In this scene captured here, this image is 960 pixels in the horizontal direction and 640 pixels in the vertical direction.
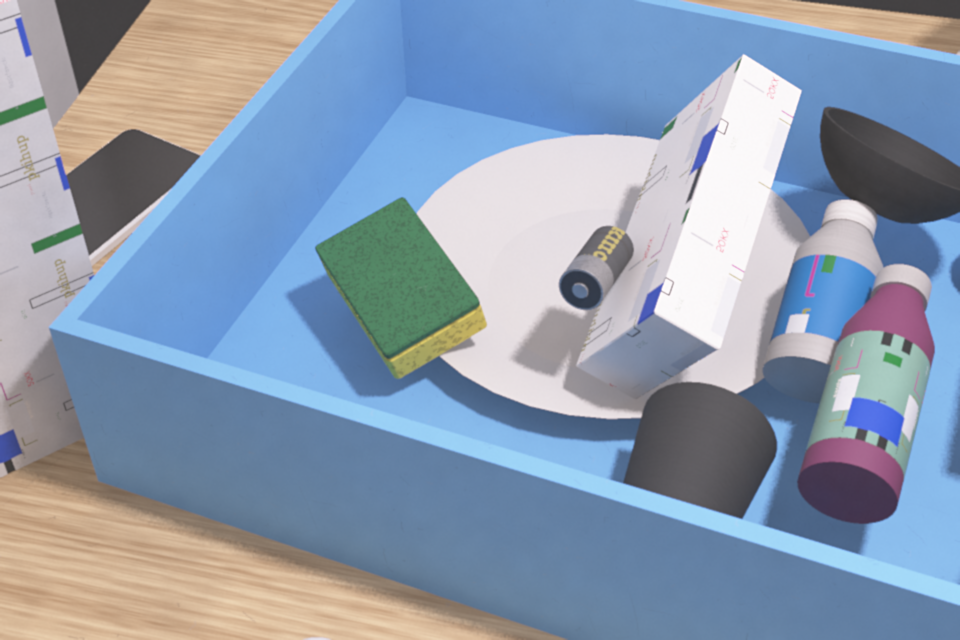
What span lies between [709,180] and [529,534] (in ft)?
0.732

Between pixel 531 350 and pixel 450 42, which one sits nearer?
pixel 531 350

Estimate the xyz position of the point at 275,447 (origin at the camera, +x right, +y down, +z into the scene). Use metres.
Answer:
(-0.101, 0.063, 0.708)

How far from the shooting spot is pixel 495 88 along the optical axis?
1.014m

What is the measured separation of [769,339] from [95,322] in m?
0.380

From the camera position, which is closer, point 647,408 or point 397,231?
point 647,408

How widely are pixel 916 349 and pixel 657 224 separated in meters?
0.156

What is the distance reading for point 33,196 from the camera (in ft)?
2.322

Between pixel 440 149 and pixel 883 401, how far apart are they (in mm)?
409

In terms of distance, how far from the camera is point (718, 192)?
30.27 inches

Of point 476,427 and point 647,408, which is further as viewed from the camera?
point 476,427

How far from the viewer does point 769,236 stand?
90.6cm

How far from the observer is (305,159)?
0.919 meters

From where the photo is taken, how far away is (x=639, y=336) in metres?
0.750

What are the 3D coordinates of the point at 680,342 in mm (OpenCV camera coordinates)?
(103, 12, 741)

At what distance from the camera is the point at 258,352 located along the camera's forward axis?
0.865 m

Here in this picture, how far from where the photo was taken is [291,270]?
0.918 metres
